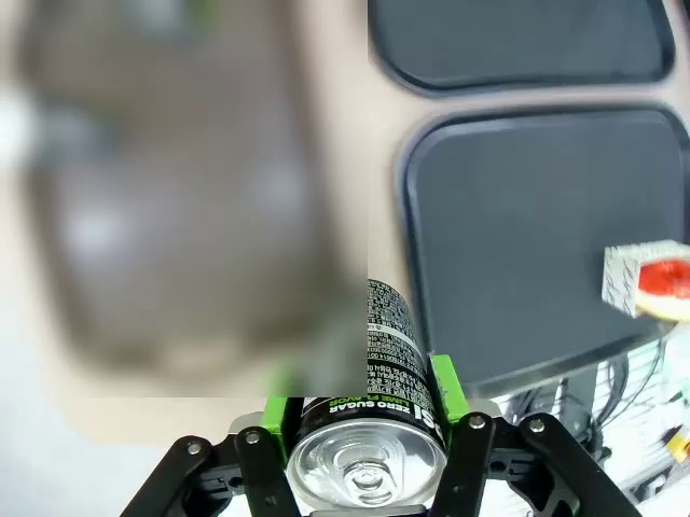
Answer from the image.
Looking at the surface at column 41, row 267 and the can at pixel column 372, row 432, the camera sits closer to the can at pixel column 372, row 432.
Between the surface at column 642, row 366 and the surface at column 299, row 120, the one closer to the camera is the surface at column 299, row 120.
The picture puts the surface at column 258, row 233 at a depth of 30.9 cm.
The range from the camera to the surface at column 461, row 74 is 27.8 cm.
In camera coordinates, the surface at column 387, row 166 has a depth of 30.0 cm.
The surface at column 110, row 245 sits 30.5 cm from the camera.
